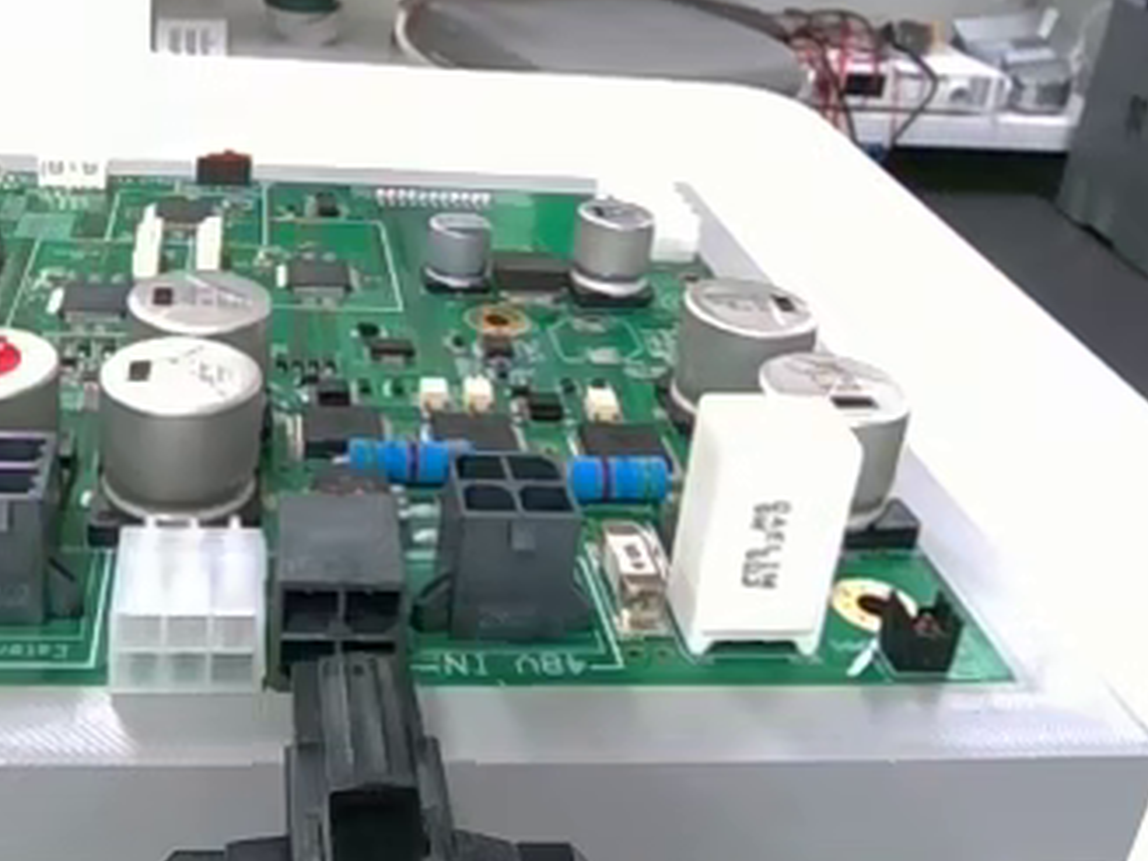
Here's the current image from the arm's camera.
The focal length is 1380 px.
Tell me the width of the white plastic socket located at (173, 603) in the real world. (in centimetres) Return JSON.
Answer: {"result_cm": 1.4}
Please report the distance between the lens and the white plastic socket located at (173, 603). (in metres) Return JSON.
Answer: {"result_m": 0.127}
